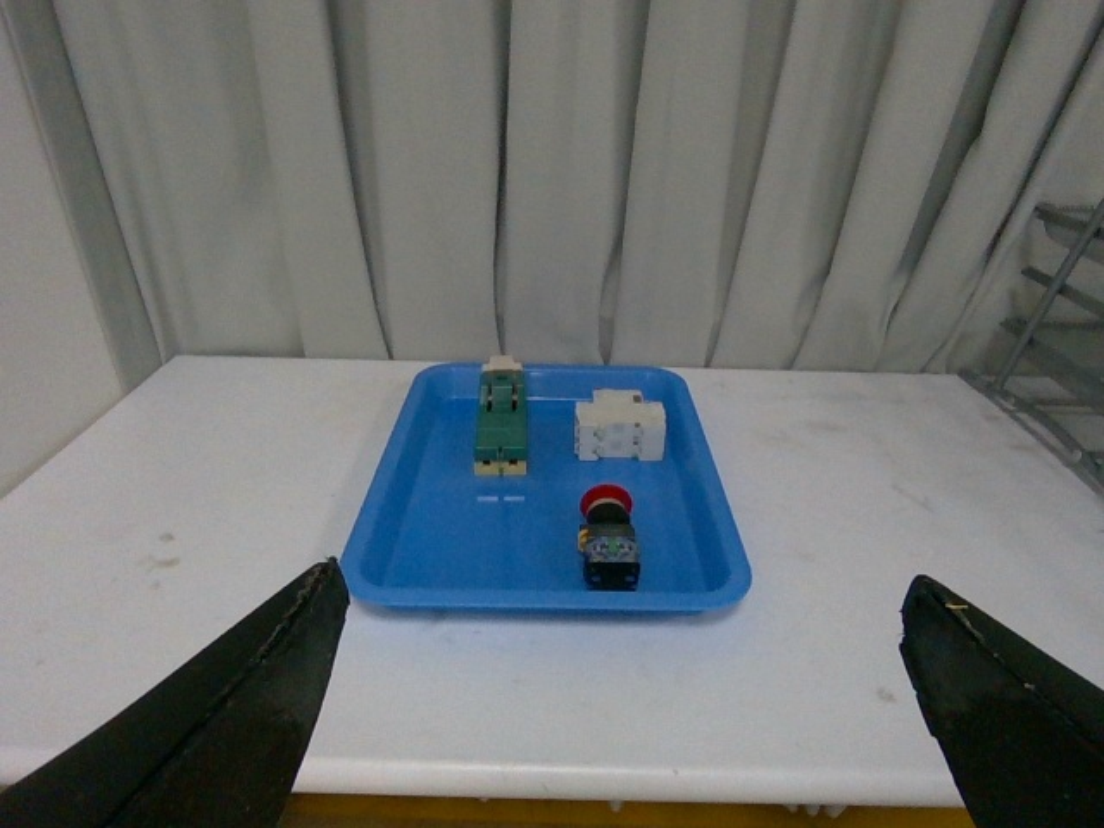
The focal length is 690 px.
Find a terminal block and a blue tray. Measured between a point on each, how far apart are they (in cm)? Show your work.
Terminal block: at (620, 430), depth ≈ 58.3 cm
Blue tray: at (468, 537), depth ≈ 50.7 cm
Gap across the image ≈ 14.2 cm
Depth gap = 58.3 - 50.7 = 7.6 cm
Distance = √(gap across the image² + depth gap²) = √(14.2² + 7.6²) = 16.1 cm
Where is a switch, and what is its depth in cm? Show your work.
Location: (502, 420)
Edges: (476, 416), (526, 416)
Span in pixels = 526 - 476 = 50 px
Actual span ≈ 4.3 cm
Distance from the camera = focal length × actual span / span in pixels = 690 × 4.3 / 50 = 59.3 cm
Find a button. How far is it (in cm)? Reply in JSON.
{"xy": [608, 537], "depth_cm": 45.9}
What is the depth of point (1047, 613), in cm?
45.5
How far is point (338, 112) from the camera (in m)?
0.603
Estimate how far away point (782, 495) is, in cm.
55.6
